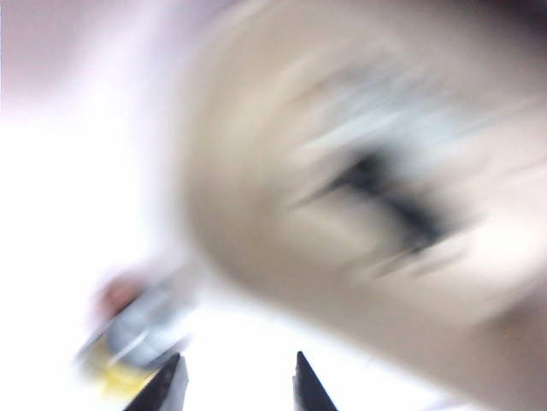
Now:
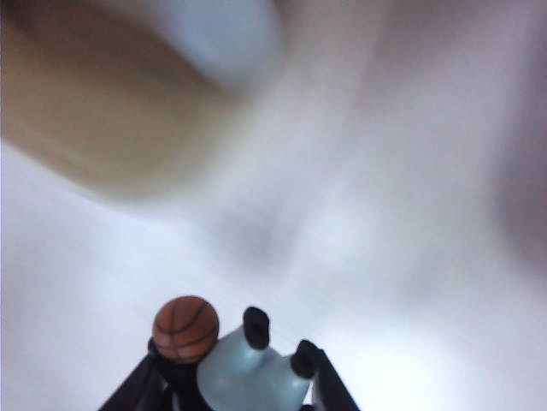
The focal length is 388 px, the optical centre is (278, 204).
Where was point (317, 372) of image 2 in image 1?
on the gripper
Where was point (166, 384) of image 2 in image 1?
on the gripper
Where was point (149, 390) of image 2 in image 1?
on the gripper
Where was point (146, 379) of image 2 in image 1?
on the gripper
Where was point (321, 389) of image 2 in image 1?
on the gripper
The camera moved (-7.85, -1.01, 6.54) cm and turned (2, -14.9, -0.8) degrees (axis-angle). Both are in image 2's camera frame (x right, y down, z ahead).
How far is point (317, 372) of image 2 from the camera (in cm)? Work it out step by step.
In image 1: it moves with the camera, so can't triangulate
Depth: about 8.8 cm
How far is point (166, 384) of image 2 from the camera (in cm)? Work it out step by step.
In image 1: it moves with the camera, so can't triangulate
Depth: about 9.3 cm
